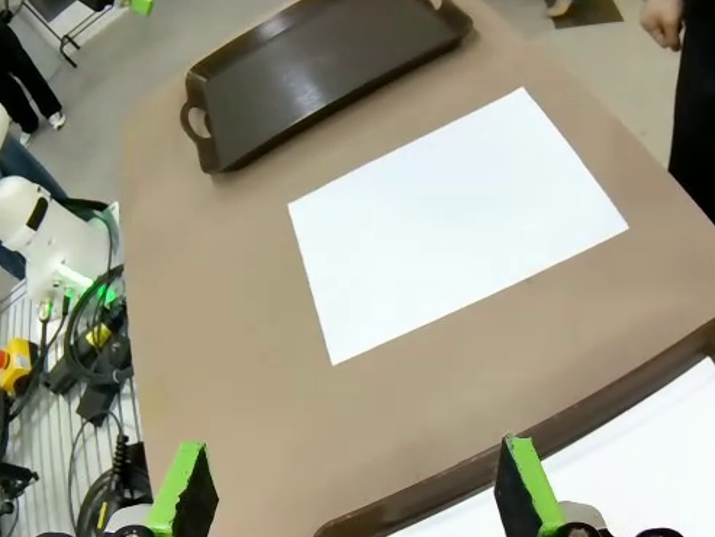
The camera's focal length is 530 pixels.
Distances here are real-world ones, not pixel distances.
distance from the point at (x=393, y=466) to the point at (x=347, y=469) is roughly 4.1 cm
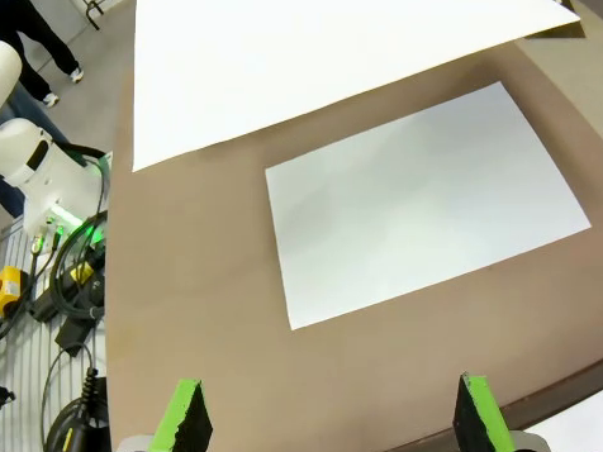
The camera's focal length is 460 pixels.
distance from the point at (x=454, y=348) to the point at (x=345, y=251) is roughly 14.5 cm
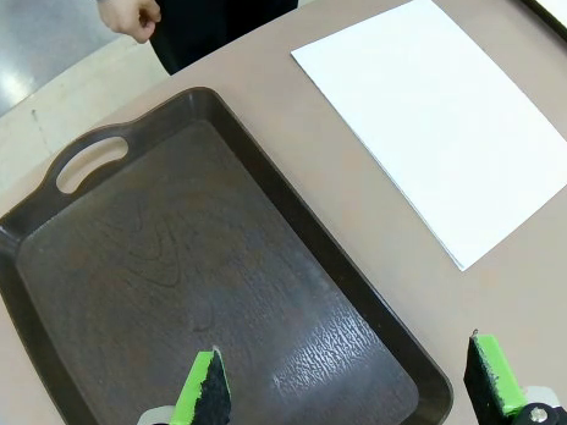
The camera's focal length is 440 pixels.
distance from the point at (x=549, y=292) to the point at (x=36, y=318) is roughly 52.2 cm
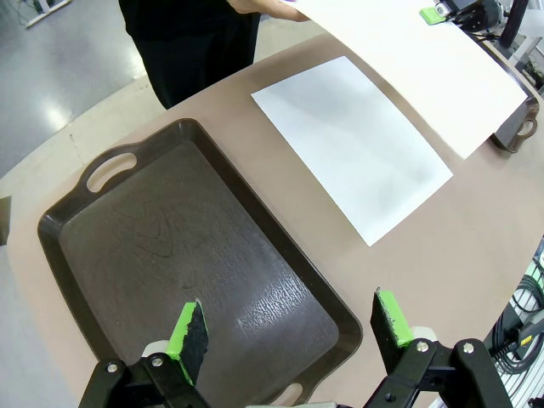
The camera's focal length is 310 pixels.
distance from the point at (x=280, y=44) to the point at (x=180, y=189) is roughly 138.9 cm
